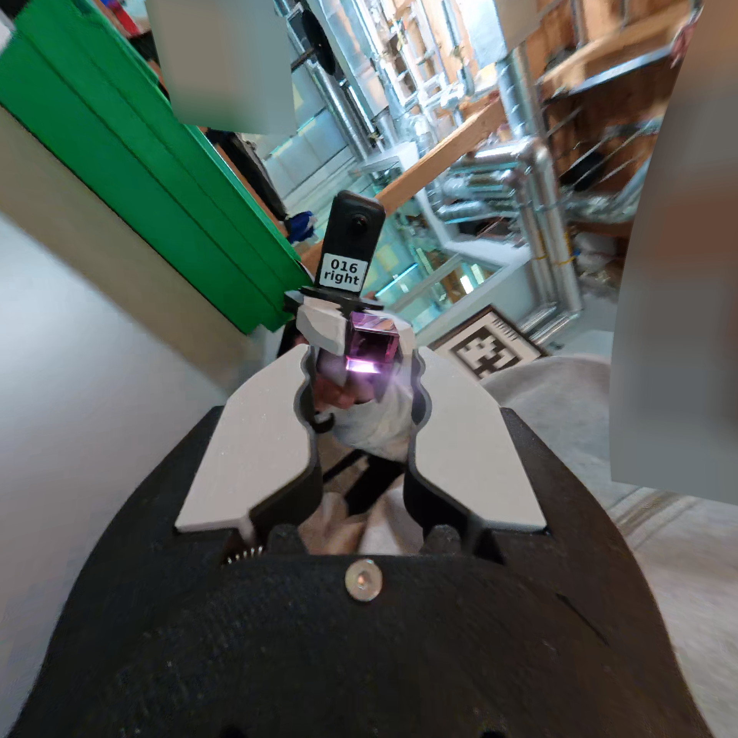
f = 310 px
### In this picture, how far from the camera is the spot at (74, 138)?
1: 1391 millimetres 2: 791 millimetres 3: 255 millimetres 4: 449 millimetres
3

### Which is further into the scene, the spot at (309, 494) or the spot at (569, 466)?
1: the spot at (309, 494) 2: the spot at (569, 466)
2

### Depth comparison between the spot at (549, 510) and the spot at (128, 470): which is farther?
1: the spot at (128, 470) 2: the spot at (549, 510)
1

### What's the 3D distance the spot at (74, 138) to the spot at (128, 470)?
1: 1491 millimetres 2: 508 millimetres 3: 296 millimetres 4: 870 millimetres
3

